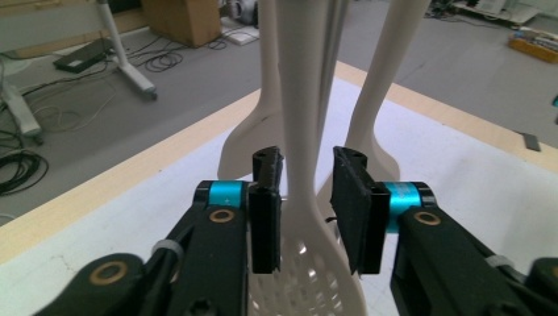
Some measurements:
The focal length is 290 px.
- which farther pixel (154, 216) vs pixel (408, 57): pixel (408, 57)
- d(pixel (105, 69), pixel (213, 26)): 0.8 metres
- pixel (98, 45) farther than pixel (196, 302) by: 2.0 metres
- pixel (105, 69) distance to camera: 1.9 metres
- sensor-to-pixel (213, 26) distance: 2.1 metres
